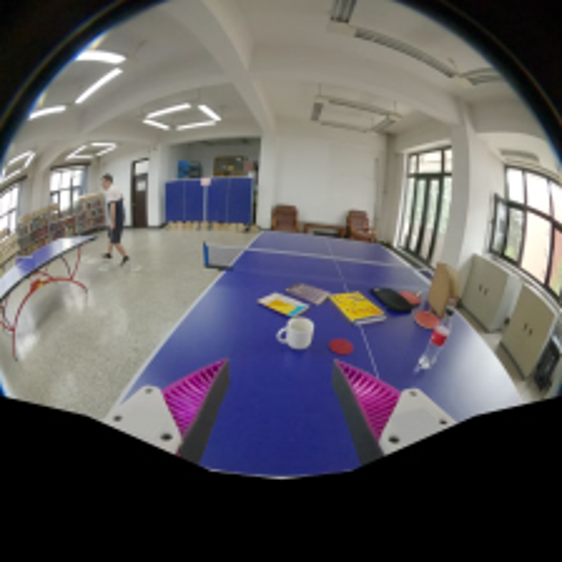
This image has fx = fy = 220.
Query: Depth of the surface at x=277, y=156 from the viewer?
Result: Around 5.63 meters.
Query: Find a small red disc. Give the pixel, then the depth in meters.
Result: x=344, y=344, 0.77 meters
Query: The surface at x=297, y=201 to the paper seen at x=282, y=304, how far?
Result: Around 5.66 meters.
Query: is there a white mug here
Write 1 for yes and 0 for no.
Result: 1
